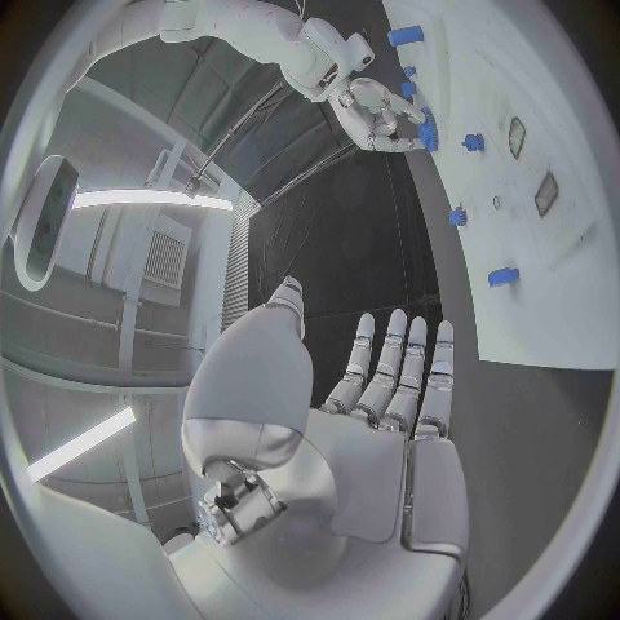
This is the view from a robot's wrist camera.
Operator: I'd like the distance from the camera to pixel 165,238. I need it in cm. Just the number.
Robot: 187.0
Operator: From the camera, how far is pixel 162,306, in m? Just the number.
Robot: 1.863
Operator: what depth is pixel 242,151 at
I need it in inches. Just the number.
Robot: 40.1
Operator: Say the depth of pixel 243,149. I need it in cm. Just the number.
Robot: 100.4
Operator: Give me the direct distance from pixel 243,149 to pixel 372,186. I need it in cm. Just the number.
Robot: 93.5
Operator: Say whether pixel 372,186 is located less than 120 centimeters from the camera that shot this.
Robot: yes
